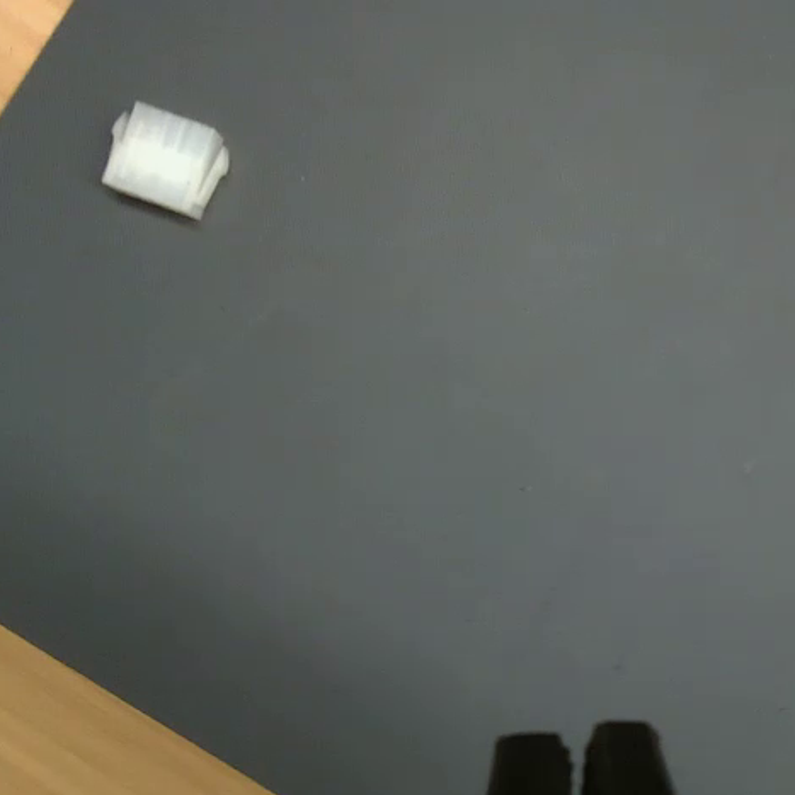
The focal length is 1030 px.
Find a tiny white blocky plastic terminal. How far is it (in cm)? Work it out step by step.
Location: (167, 162)
Opposite edges: (151, 201), (181, 118)
Size in pixels = √((181 − 151)² + (201 − 118)²) = 88 px
Physical size ≈ 2.4 cm
Distance = focal length × physical size / size in pixels = 1030 × 2.4 / 88 = 28.1 cm
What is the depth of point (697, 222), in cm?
30.6
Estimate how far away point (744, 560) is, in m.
0.304
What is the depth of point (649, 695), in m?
0.301
